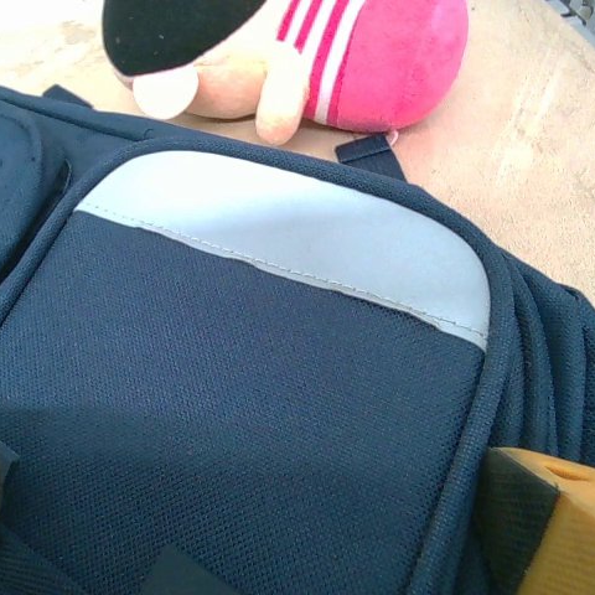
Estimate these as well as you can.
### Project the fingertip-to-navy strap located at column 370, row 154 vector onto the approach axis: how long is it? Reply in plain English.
7.0 in in the pointing direction.

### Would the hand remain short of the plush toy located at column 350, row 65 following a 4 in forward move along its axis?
Yes.

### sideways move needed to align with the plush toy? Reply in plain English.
For the plush toy: 2.0 in right.

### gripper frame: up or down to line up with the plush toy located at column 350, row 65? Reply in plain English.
Go up.

